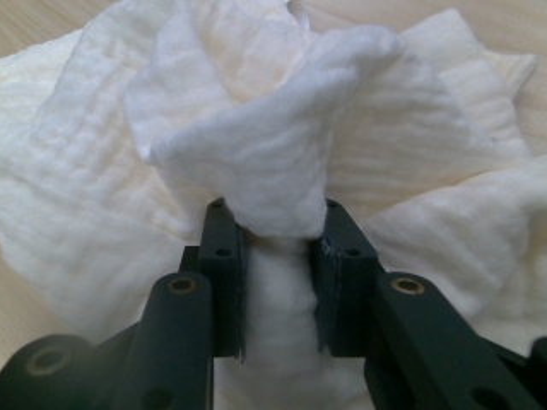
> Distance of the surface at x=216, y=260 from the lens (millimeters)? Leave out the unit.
73
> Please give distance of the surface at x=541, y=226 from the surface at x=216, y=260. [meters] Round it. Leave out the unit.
0.07
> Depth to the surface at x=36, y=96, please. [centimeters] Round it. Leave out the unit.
13
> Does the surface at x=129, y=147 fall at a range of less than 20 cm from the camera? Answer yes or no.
Yes
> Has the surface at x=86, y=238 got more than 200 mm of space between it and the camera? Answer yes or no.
No
